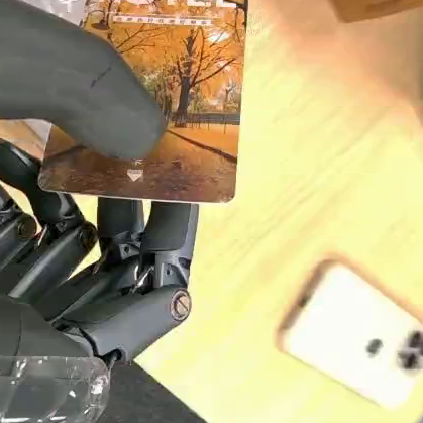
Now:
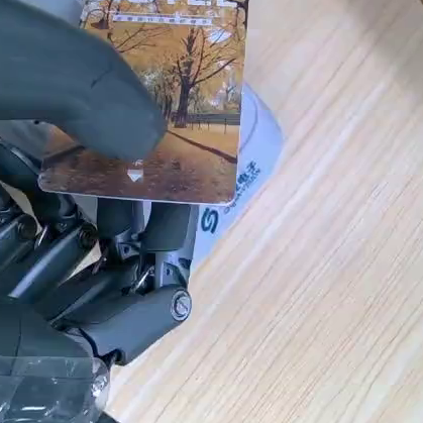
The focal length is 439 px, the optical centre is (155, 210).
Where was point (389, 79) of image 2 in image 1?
[273, 27]
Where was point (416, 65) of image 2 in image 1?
[297, 18]
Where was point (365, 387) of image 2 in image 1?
[226, 269]
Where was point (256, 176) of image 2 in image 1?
hidden
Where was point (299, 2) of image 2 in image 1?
out of view
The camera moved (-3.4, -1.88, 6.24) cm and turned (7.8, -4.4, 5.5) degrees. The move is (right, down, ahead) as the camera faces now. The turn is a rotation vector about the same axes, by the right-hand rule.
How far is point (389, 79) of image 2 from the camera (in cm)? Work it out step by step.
In image 1: (273, 27)
Lens distortion: small
With the camera's turn undone = (273, 27) rotated by (-7.8, 4.4, -5.5) degrees = (288, 79)
Shift in x = 288 − 389 = -101 px
Pixels from centre = 288 − 155 = 133 px
Depth = (focal length × move right − pixels from centre × move ahead) / shift = (439 × (-3.4) − 133 × 6.24) / (-101) = (-1492.6 − 829.92) / (-101) = -2322.52 / (-101) = 23.0 cm
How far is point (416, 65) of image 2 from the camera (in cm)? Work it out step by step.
In image 1: (297, 18)
Lens distortion: small
With the camera's turn undone = (297, 18) rotated by (-7.8, 4.4, -5.5) degrees = (311, 68)
Shift in x = 311 − 416 = -105 px
Pixels from centre = 311 − 155 = 156 px
Depth = (focal length × move right − pixels from centre × move ahead) / shift = (439 × (-3.4) − 156 × 6.24) / (-105) = (-1492.6 − 973.44) / (-105) = -2466.04 / (-105) = 23.5 cm
